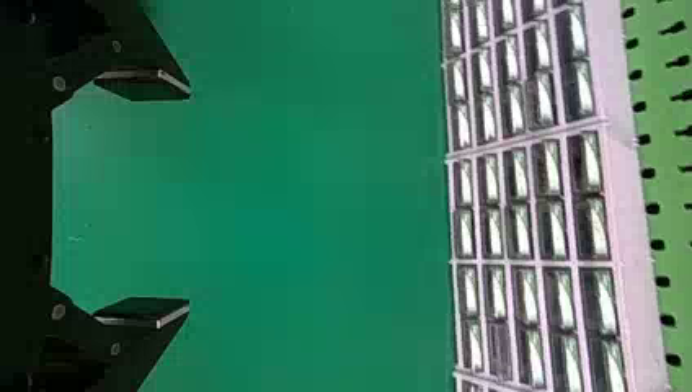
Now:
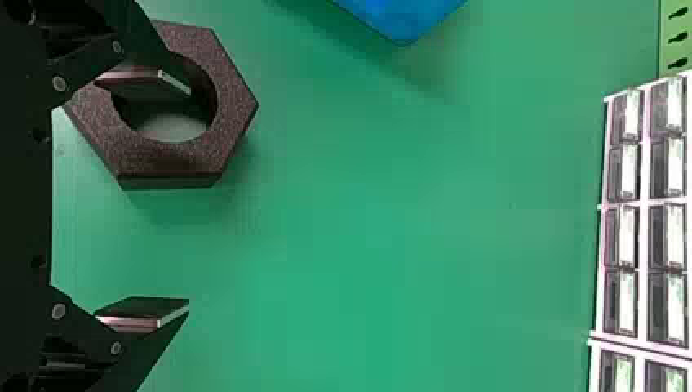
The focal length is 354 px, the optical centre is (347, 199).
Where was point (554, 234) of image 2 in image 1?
[408, 84]
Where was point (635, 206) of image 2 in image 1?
[463, 57]
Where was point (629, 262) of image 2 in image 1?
[462, 96]
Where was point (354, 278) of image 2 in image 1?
[255, 108]
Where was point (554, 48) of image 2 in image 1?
out of view
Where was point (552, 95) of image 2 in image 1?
out of view
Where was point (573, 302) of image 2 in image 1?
[430, 134]
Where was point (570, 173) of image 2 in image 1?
[416, 39]
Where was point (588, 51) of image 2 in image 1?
out of view
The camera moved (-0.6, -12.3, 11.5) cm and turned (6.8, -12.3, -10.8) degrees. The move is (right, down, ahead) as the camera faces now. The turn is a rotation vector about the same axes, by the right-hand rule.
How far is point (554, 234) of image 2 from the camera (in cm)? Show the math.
Same point in image 1: (408, 84)
Lens distortion: small
Without the rotation = (408, 84) rotated by (-6.8, 12.3, 10.8) degrees = (505, 144)
Parallax in y = 144 - 234 = -90 px
Pixels from centre = 144 - 199 = -55 px
Depth = (focal length * move down - pixels from centre * move ahead) / parallax = (354 * (-12.3) - (-55) * 11.5) / (-90) = (-4354.2 - (-632.5)) / (-90) = -3721.7 / (-90) = 41.4 cm
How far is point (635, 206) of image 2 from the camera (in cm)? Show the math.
Same point in image 1: (463, 57)
Lens distortion: small
Without the rotation = (463, 57) rotated by (-6.8, 12.3, 10.8) degrees = (572, 124)
Parallax in y = 124 - 206 = -82 px
Pixels from centre = 124 - 199 = -75 px
Depth = (focal length * move down - pixels from centre * move ahead) / parallax = (354 * (-12.3) - (-75) * 11.5) / (-82) = (-4354.2 - (-862.5)) / (-82) = -3491.7 / (-82) = 42.6 cm
